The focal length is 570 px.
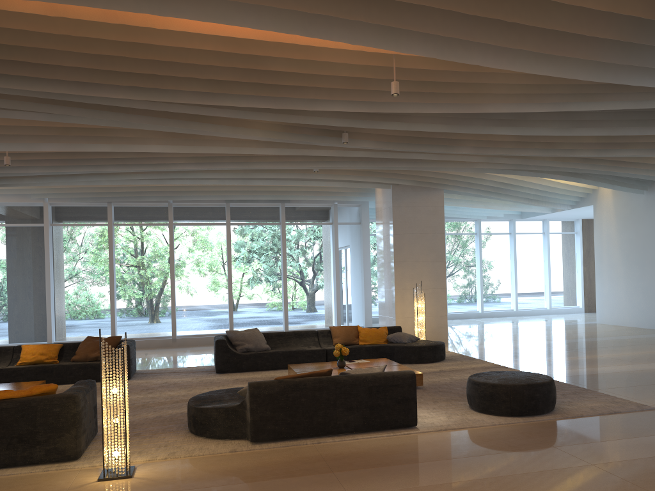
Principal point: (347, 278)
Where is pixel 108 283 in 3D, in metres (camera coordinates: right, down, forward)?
(-5.74, 0.13, 13.64)

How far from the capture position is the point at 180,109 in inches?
256

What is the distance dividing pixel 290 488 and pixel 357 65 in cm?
443

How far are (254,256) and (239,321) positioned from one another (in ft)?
5.65

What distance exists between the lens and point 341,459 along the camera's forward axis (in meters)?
4.82

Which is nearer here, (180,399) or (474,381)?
(474,381)

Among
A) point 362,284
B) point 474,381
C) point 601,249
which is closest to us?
point 474,381

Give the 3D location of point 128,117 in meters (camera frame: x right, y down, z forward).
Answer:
(-2.63, -1.94, 6.82)

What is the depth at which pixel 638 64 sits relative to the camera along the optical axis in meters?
5.68

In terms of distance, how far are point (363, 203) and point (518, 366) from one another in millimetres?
7021

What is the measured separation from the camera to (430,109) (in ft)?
22.4

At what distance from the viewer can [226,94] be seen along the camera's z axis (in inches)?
248

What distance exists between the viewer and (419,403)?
682 cm

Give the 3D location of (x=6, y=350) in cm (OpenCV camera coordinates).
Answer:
(-556, 118, 926)

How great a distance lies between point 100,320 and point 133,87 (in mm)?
8953

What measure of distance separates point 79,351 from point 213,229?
5.61m

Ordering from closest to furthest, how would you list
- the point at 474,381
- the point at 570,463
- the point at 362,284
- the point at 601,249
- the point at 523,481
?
the point at 523,481 < the point at 570,463 < the point at 474,381 < the point at 362,284 < the point at 601,249

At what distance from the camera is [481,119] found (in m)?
7.80

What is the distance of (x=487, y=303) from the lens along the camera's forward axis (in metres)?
20.4

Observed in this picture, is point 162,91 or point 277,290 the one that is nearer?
point 162,91

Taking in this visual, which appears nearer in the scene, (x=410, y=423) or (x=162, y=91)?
(x=410, y=423)

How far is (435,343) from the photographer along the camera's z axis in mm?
10130

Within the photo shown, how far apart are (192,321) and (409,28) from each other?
427 inches
